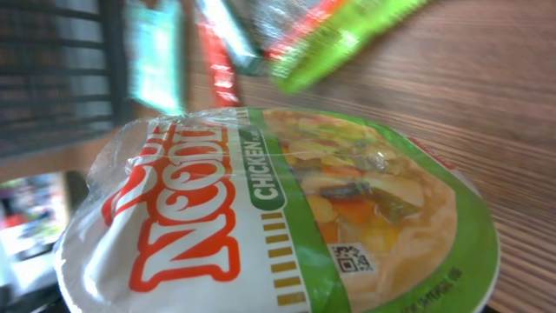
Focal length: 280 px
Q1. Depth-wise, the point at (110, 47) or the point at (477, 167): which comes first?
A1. point at (477, 167)

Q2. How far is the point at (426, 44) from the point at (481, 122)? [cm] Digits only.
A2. 5.3

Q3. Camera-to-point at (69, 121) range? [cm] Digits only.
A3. 38.5

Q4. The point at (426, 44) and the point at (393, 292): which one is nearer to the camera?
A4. point at (393, 292)

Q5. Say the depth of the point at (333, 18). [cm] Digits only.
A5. 16.5

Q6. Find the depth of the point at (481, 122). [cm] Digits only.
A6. 15.4

